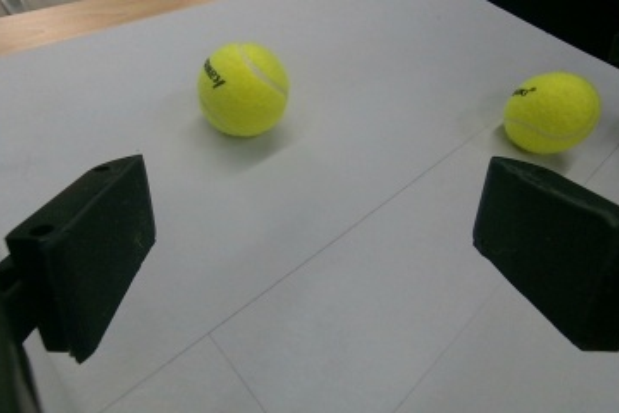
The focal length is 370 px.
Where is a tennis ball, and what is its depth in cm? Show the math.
Location: (552, 107)
Edges: (551, 73), (551, 152)
Apparent size = 152 - 73 = 79 px
Real size ≈ 6.3 cm
Distance from the camera = focal length · real size / apparent size = 370 · 6.3 / 79 = 29.5 cm
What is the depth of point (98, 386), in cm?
17.6
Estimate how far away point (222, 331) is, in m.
0.201
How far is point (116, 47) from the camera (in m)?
0.338
